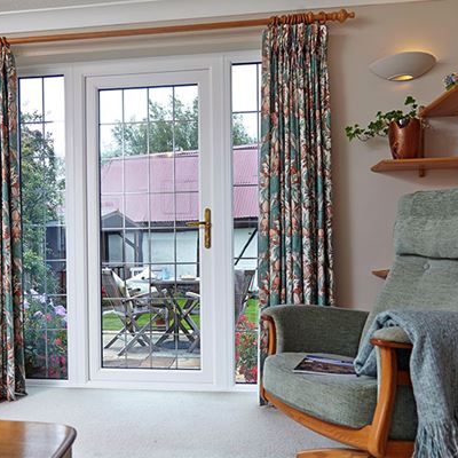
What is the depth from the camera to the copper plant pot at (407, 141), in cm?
260.4
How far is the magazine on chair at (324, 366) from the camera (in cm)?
192.1
